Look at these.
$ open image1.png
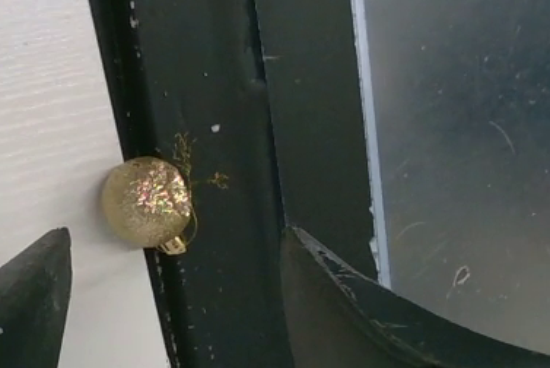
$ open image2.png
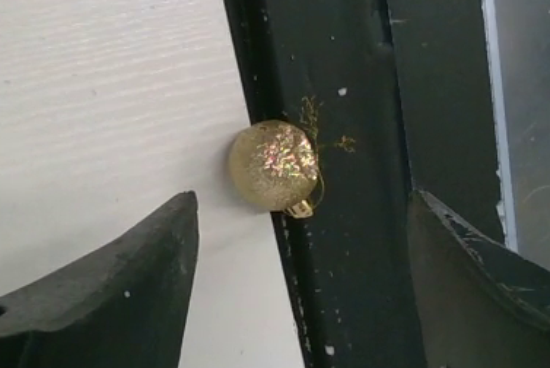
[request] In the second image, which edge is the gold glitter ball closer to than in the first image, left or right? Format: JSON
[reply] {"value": "right"}
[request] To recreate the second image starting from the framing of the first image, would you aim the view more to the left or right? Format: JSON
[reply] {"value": "left"}
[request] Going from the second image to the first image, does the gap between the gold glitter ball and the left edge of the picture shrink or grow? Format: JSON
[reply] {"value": "shrink"}
